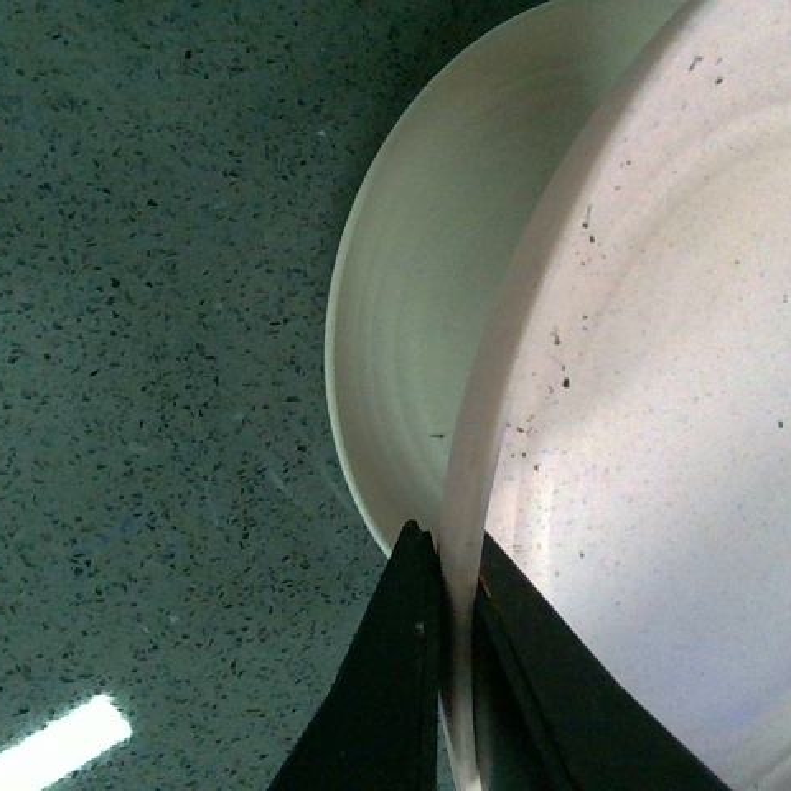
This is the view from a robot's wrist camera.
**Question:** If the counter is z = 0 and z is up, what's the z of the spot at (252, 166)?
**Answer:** 0.0 cm

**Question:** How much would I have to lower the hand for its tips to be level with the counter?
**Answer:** 11.9 cm

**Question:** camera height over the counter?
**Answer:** 20.9 cm

